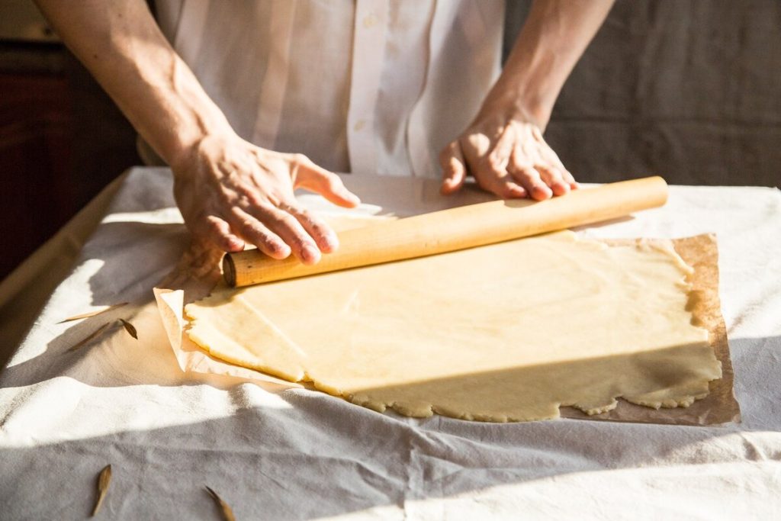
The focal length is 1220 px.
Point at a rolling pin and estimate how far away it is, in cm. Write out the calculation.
Position in the image: (454, 229)
Endpoints: (226, 273), (666, 189)
Size in pixels = sqrt((666 - 226)**2 + (273 - 189)**2) = 448 px
Physical size ~ 36.9 cm
Distance = focal length * physical size / size in pixels = 1220 * 36.9 / 448 = 100.5 cm
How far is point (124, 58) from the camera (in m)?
1.11
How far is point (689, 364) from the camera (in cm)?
83.4
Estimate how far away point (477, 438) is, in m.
0.78
